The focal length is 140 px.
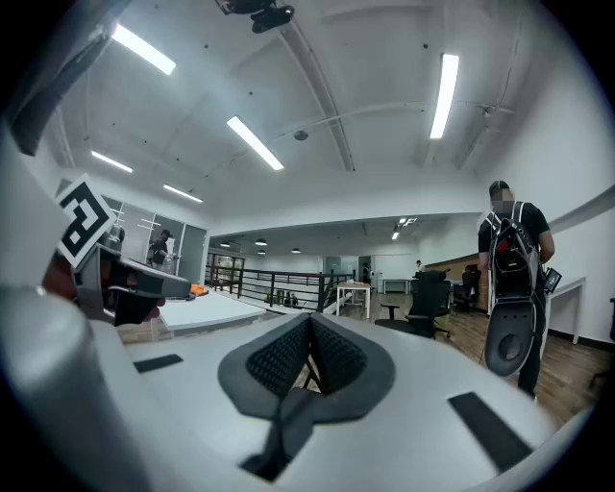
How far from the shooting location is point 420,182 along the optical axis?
99.42 inches

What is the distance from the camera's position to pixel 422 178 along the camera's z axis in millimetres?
2516

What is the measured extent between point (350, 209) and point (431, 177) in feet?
6.553

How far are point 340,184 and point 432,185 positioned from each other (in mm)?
2085

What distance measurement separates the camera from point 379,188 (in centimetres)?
291.4

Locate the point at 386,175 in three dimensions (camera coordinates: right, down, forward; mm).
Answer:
(1779, -1487, 2879)

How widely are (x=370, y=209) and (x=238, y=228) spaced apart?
13.363 feet

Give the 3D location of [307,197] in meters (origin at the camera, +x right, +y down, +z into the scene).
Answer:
(-0.007, -1.129, 3.659)

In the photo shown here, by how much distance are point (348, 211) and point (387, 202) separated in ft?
2.874

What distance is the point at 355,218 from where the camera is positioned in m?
3.036

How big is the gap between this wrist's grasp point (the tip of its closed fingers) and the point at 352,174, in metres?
3.697

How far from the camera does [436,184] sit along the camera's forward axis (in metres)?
2.354

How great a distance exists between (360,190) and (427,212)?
148.9 cm

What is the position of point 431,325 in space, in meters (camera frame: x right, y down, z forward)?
(1.229, 0.840, 1.051)

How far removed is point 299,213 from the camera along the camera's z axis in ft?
12.092

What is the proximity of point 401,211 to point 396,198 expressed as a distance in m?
0.318

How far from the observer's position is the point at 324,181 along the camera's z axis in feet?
11.555

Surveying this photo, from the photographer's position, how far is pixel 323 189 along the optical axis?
3.502 m

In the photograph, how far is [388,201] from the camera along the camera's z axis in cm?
277.7
